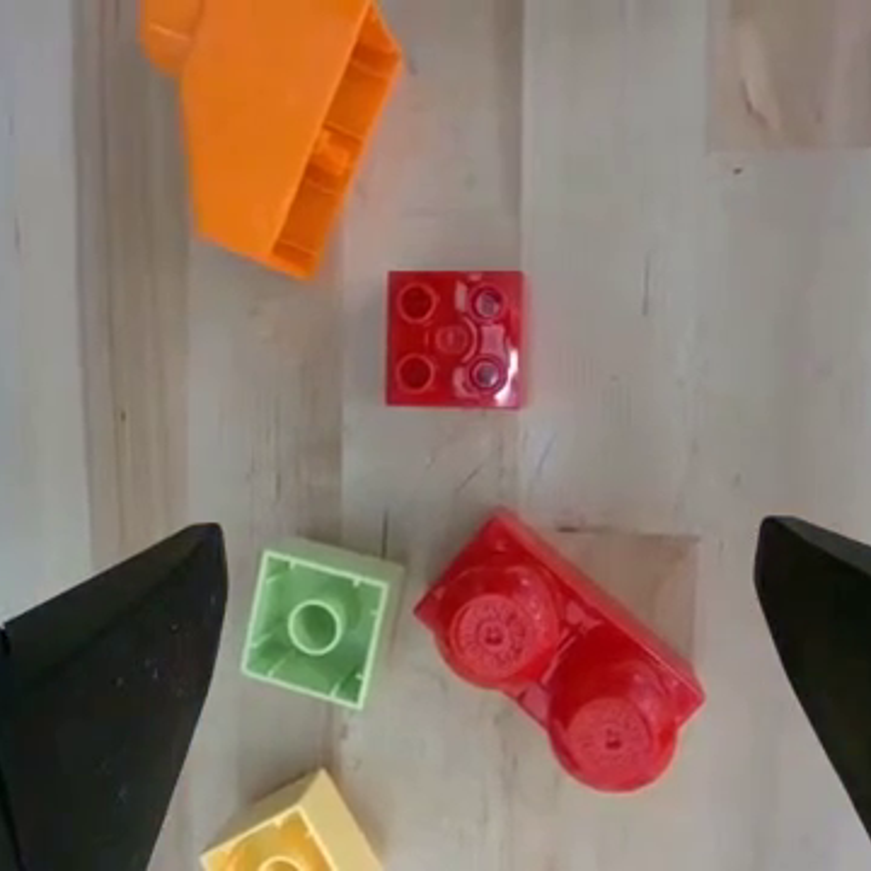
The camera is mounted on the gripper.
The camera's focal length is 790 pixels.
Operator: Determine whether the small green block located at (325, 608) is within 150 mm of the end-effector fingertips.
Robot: Yes
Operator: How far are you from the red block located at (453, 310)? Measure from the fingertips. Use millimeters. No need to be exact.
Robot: 85
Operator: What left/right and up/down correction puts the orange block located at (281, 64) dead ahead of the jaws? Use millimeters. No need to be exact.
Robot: 45 to the left / 70 up
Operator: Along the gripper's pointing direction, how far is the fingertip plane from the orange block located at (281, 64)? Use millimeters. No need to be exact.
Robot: 94
